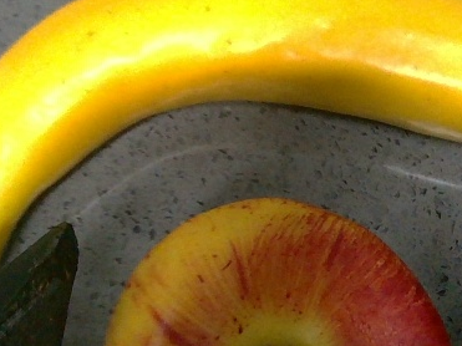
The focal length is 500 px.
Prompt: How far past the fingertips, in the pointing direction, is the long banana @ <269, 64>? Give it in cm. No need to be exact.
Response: 5 cm

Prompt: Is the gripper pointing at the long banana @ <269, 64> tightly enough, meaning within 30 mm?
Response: yep

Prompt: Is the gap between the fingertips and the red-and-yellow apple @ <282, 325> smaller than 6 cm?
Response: yep

